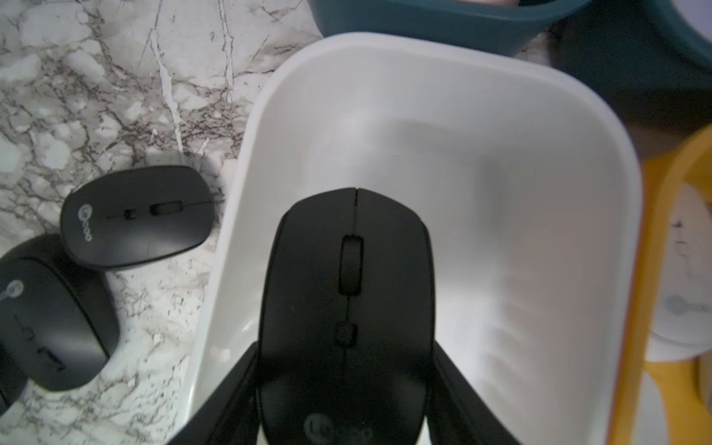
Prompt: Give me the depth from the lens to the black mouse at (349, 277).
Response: 76mm.

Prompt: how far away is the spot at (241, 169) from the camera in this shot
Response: 110mm.

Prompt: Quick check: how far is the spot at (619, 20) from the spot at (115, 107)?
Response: 319mm.

